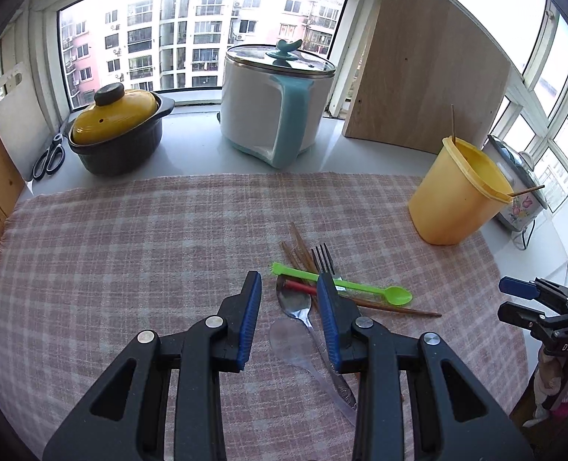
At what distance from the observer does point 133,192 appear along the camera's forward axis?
0.258 metres

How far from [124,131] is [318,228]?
28.3 centimetres

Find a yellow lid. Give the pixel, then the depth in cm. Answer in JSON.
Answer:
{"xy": [115, 134], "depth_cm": 21.5}

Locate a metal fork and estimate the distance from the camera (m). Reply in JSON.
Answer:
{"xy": [322, 257], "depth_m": 0.261}

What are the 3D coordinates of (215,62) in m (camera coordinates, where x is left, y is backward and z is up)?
(0.148, -0.370, 0.352)

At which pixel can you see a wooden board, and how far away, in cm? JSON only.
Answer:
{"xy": [428, 68], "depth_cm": 32.0}

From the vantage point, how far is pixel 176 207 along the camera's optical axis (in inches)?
10.26

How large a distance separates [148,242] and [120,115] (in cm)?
17.6

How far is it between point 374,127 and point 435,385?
487 mm

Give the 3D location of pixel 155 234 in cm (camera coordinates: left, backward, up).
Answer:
(14.8, -23.4, -0.6)

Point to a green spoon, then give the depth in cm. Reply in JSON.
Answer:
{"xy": [361, 285], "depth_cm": 23.8}

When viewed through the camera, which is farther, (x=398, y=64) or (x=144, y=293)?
(x=398, y=64)

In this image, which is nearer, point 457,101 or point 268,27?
point 268,27

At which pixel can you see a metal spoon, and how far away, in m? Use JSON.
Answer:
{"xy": [300, 307], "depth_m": 0.220}

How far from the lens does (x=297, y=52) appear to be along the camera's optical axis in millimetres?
300

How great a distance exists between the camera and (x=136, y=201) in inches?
9.92

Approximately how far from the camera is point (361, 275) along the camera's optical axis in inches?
10.08

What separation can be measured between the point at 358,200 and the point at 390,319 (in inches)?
6.98

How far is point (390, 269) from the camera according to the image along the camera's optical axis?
0.879 feet

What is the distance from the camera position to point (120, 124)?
8.52 inches

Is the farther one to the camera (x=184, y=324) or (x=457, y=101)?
(x=457, y=101)

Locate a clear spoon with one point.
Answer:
(290, 340)

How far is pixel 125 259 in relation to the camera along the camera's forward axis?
0.686ft
